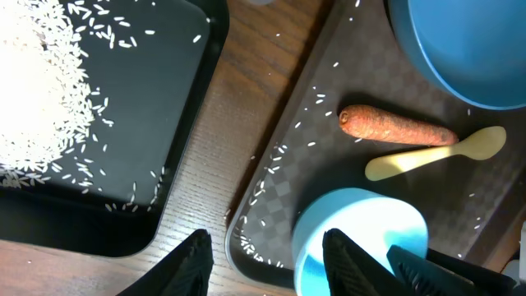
Q: A horizontal line sweeps up the photo from the bottom edge. Which of the orange-brown stick at (367, 122) or the light blue cup at (379, 220) does it touch first?
A: the light blue cup
Q: With image rows numbered from the top starting at zero, is the row number of the light blue cup at (379, 220) smaller than that of the orange-brown stick at (367, 122)?
A: no
